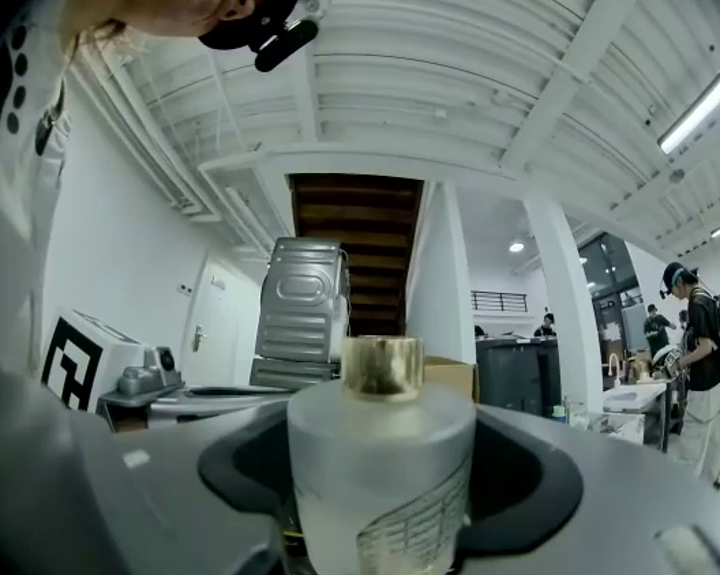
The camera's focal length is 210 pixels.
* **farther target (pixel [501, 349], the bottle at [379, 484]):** Pixel [501, 349].
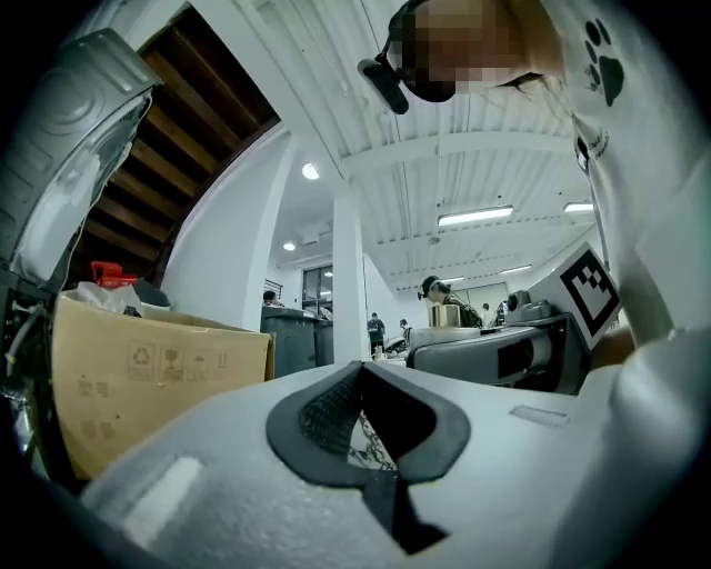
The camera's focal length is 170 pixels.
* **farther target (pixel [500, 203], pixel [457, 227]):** Pixel [457, 227].
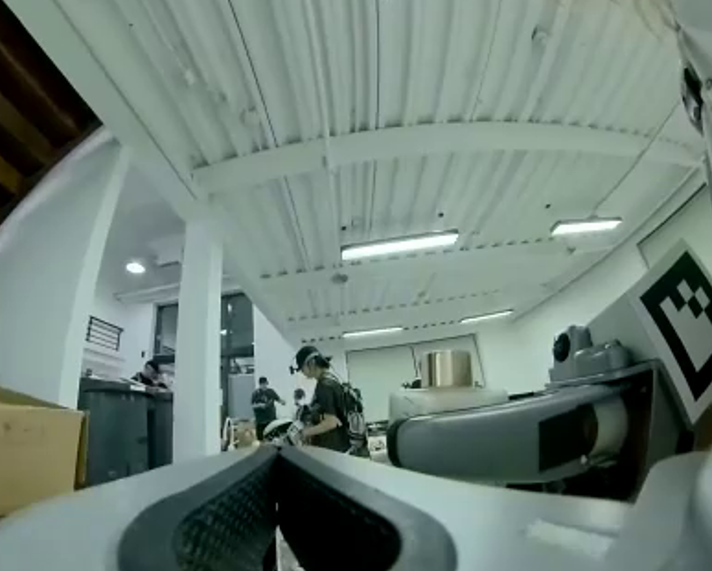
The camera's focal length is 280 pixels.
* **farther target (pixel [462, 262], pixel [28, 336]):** Pixel [462, 262].
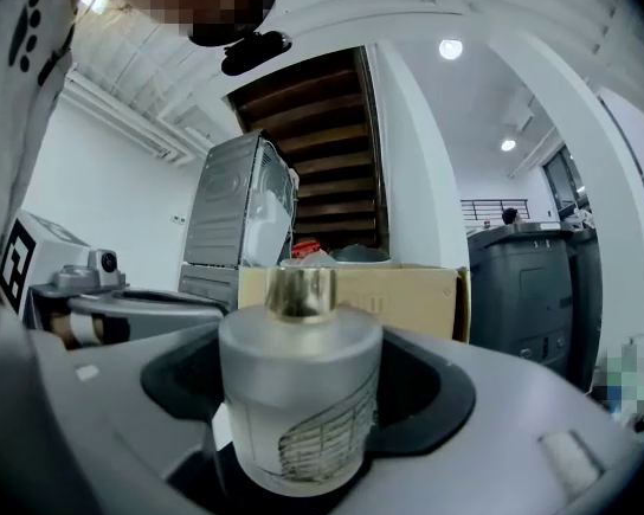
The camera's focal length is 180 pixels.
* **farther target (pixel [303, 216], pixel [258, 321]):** Pixel [303, 216].
